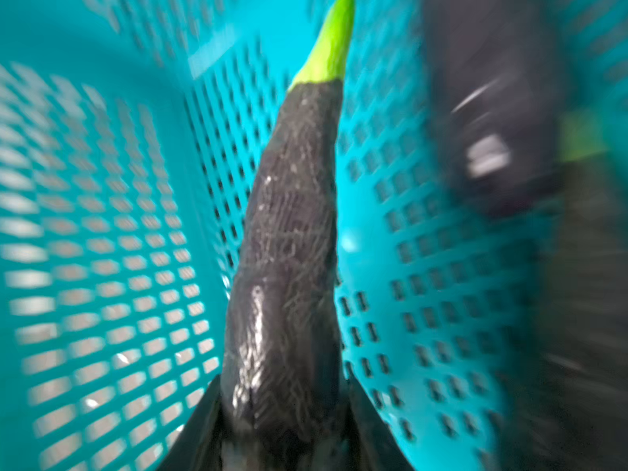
front-most of point (145, 87), point (82, 421) = point (82, 421)
less depth (point (96, 192) vs point (328, 67)) = point (328, 67)
depth to point (156, 186) (cm) = 16.5
point (604, 455) vs point (501, 442) farther = point (501, 442)
